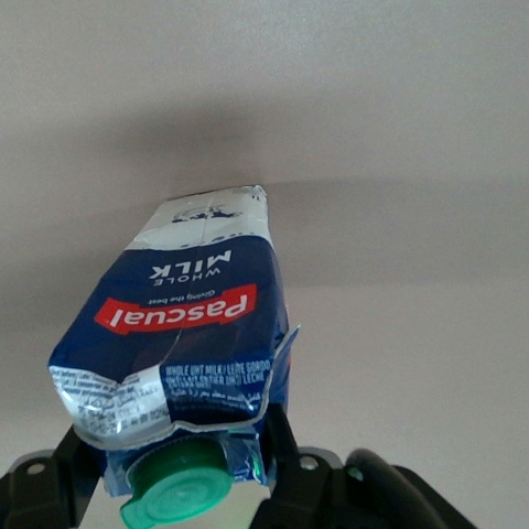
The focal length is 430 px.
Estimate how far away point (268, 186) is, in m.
0.295
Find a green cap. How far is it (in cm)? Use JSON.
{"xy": [181, 489], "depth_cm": 12.3}
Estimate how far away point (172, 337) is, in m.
0.129
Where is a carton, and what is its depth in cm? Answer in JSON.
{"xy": [186, 332], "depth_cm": 13.1}
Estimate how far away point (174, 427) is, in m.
0.121
